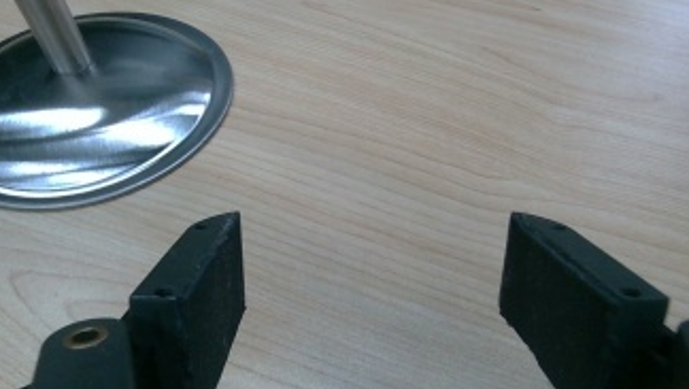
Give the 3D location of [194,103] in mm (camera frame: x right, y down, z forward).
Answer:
(-75, -45, 230)

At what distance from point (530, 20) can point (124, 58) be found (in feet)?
0.788

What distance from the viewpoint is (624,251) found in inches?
7.53

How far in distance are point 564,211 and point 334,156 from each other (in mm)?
105

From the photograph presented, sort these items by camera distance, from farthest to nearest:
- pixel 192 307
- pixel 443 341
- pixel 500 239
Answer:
pixel 500 239, pixel 443 341, pixel 192 307

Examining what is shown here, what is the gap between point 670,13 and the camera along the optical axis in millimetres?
305

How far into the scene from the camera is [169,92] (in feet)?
0.759

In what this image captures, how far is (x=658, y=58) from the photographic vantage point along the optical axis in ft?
0.900

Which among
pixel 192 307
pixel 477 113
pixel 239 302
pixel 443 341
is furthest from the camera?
pixel 477 113

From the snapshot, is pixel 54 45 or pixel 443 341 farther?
pixel 54 45

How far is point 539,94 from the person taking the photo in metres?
0.251

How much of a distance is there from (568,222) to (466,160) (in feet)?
0.170

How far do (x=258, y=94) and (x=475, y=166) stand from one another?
0.115 metres

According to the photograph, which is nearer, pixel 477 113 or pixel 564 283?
pixel 564 283

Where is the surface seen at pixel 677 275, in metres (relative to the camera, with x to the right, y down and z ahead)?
(0.134, 0.033, 0.186)

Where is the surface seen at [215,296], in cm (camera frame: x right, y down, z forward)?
(-2.4, 1.9, 8.4)

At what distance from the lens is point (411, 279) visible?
0.588ft

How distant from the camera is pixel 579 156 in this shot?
0.734 feet

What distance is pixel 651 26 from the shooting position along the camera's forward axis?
29.5cm

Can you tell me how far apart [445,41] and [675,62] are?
13.3 cm

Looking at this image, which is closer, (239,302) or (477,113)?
(239,302)

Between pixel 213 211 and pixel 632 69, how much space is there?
244mm

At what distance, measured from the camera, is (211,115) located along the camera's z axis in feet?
0.745
